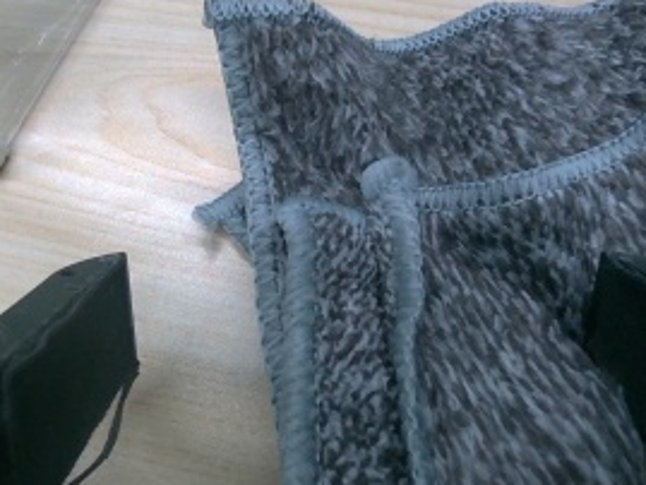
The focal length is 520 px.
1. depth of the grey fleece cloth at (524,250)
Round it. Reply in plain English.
The distance between the lens and the grey fleece cloth at (524,250) is 10 cm.
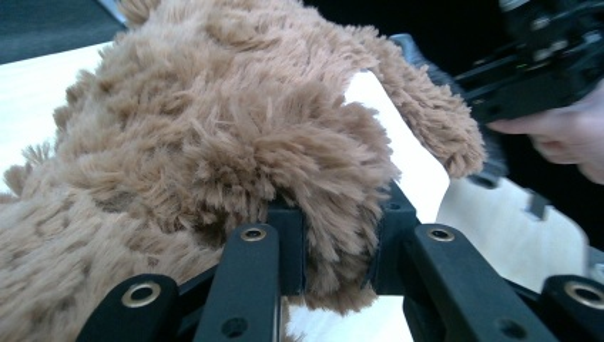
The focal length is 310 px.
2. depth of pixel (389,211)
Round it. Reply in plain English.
The distance between the lens and pixel (389,211) is 8 cm.
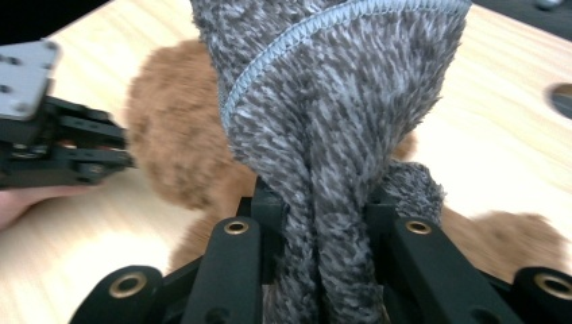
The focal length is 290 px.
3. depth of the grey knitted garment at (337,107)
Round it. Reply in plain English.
The distance between the lens and the grey knitted garment at (337,107) is 7 cm.
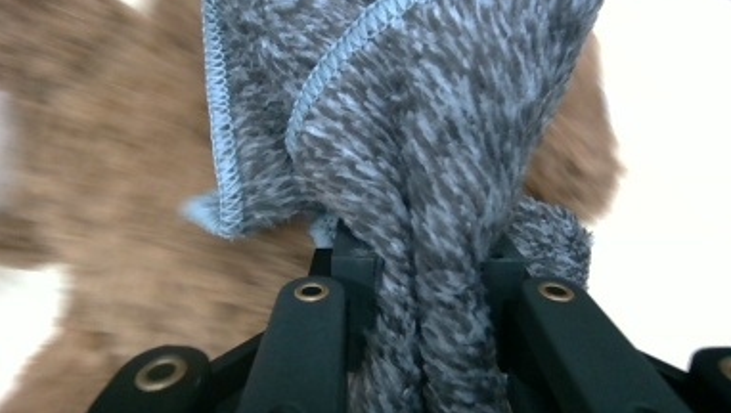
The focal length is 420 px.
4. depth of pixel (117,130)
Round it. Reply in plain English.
The distance between the lens and pixel (117,130) is 24 cm.
